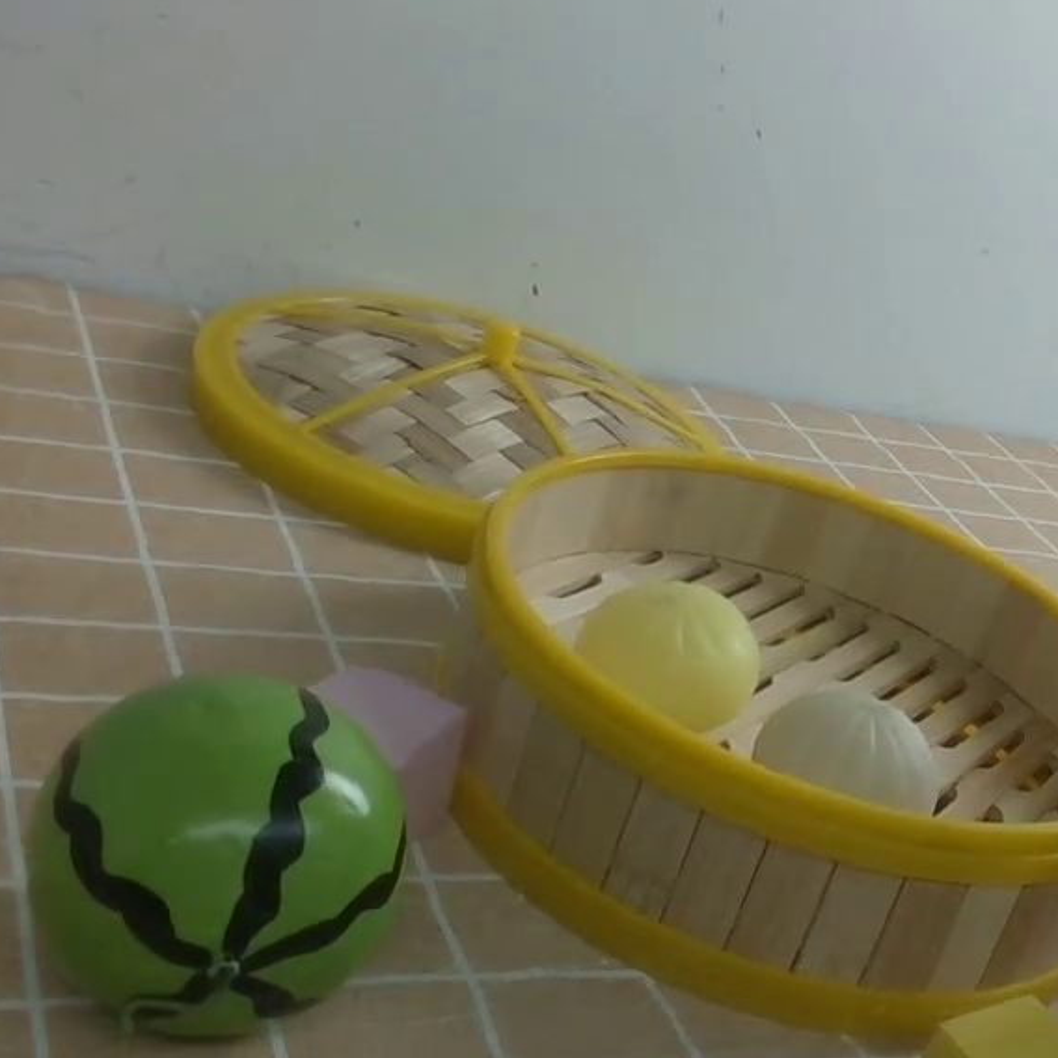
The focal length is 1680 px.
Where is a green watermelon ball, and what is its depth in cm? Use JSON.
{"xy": [215, 822], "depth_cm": 33.5}
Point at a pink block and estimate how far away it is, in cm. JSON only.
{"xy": [405, 716], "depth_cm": 44.0}
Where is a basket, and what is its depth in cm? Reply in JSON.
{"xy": [844, 915], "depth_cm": 42.7}
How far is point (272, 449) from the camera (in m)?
0.604
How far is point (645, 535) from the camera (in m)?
0.593
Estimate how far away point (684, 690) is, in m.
0.475
